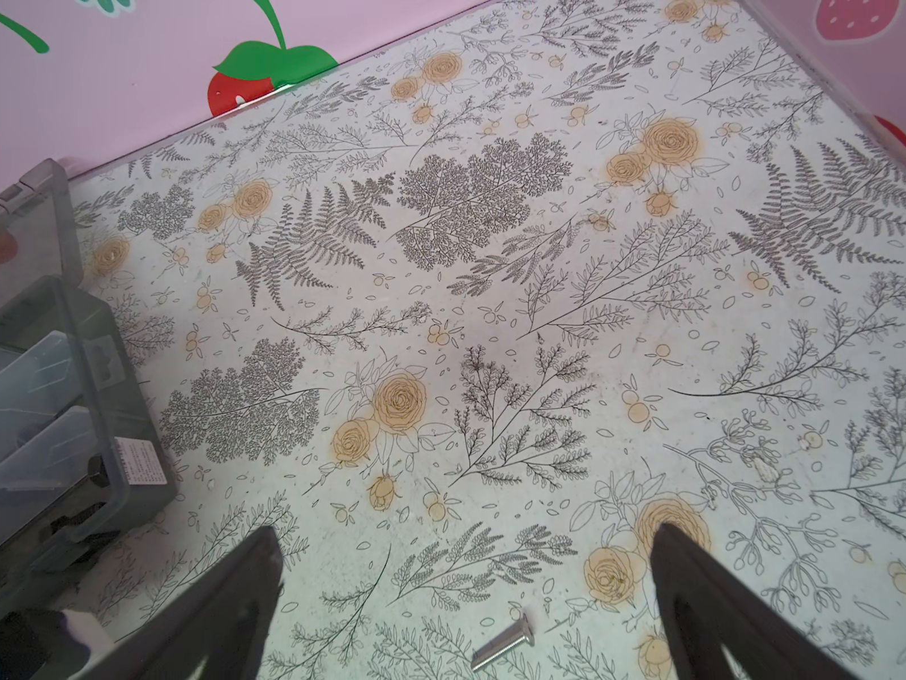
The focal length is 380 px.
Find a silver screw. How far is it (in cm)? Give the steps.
Location: (502, 641)
Endpoints: (472, 655), (531, 627)
Span in pixels = sqrt((531 - 472)^2 + (655 - 627)^2) = 65 px
True span: about 3.8 cm
Distance from the camera = focal length * true span / span in pixels = 380 * 3.8 / 65 = 22.2 cm
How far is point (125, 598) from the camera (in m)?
0.257
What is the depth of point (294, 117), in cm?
38.6
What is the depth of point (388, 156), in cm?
34.7
